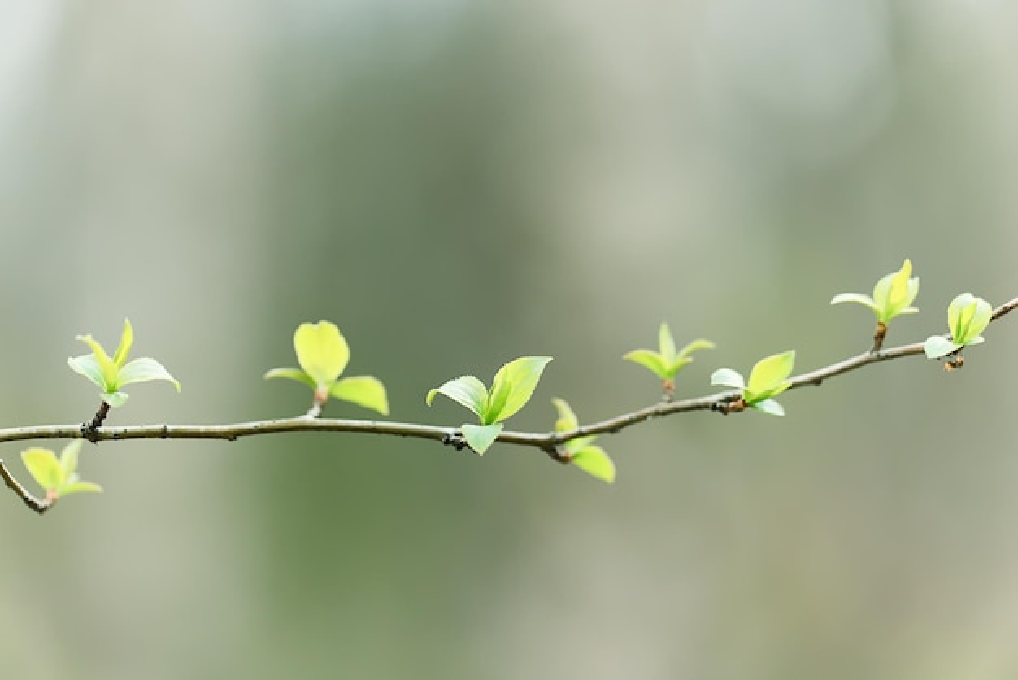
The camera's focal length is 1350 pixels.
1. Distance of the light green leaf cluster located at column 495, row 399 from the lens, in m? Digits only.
0.339
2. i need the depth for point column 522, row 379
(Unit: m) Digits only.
0.339
